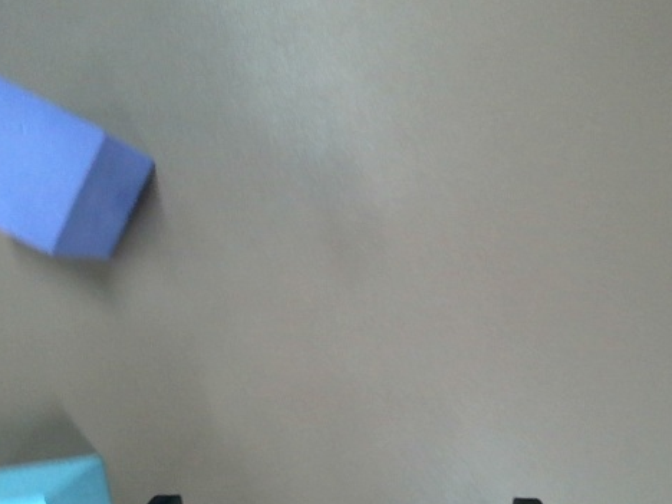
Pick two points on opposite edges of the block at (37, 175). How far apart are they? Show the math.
Actual span ≈ 6.0 cm
Edge pixels: (9, 234), (69, 112)
Apparent span = √((69 − 9)² + (234 − 112)²) = 136 px
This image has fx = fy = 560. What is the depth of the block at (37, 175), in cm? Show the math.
Depth = focal length × actual span / apparent span = 560 × 6.0 / 136 = 24.7 cm
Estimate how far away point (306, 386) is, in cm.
31.7
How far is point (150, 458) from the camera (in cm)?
31.6
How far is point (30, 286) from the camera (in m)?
0.305
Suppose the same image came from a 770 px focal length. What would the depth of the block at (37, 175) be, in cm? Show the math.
Depth = focal length × actual span / apparent span = 770 × 6.0 / 136 = 34.0 cm
